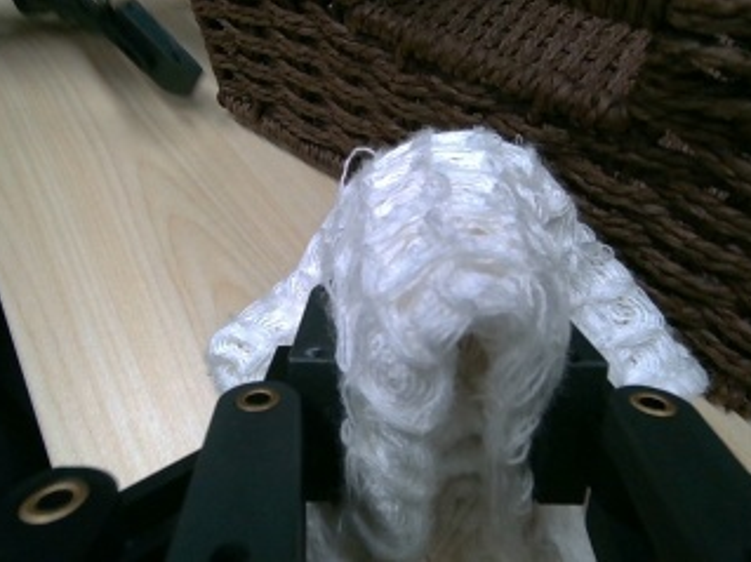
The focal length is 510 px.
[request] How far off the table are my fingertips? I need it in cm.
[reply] 5.3 cm
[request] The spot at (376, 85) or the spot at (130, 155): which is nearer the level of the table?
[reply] The spot at (130, 155)
